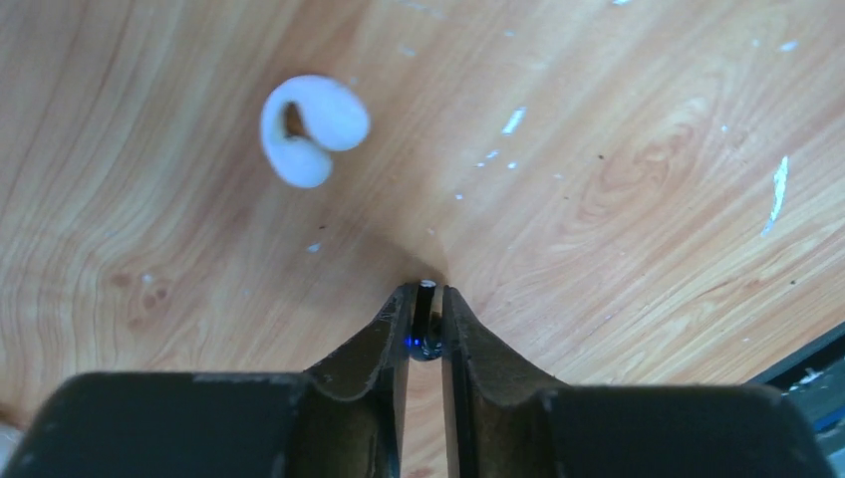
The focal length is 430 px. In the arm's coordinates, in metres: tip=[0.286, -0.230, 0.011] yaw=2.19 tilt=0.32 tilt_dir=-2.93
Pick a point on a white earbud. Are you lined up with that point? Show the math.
White earbud: pixel (333, 110)
Going straight down, the gripper lands at: (426, 293)
Gap right in the picture ≈ -0.024 m
Gap up in the picture ≈ 0.068 m
Picture right, in the arm's axes = (cos(yaw), sin(yaw)) = (cos(2.19), sin(2.19)) = (-0.580, 0.814)
Picture up, in the arm's axes = (-sin(yaw), cos(yaw)) = (-0.814, -0.580)
Move = gap right × picture right + gap up × picture up = -0.024 × (-0.580, 0.814) + 0.068 × (-0.814, -0.580) = (-0.041, -0.059) m
Target = tip + move = (0.286, -0.230) + (-0.041, -0.059) = (0.245, -0.289) m
Distance to move = √((-0.041)² + (-0.059)²) = 0.072 m
Lined up (within 0.02 m)? 0.072 ≥ 0.02, so no
